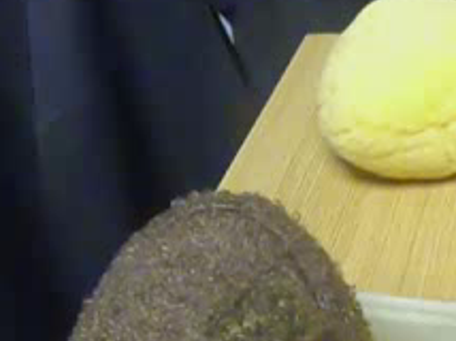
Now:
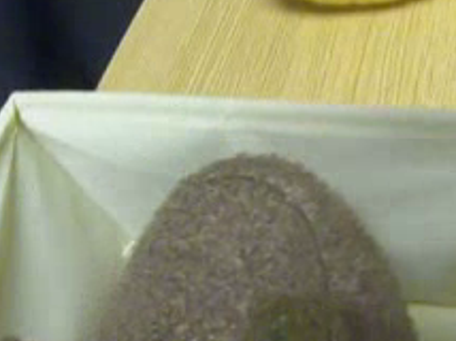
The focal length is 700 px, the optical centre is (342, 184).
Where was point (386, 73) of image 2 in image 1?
[438, 237]
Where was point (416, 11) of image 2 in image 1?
out of view
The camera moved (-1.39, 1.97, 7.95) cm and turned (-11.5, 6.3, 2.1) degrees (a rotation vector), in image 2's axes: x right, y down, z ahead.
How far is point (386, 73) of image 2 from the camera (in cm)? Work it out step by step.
In image 1: (438, 237)
Lens distortion: too large to triangulate
Estimated depth ≈ 44.1 cm
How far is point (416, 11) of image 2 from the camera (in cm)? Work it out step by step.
In image 1: out of view, so can't triangulate
Estimated depth ≈ 47.0 cm
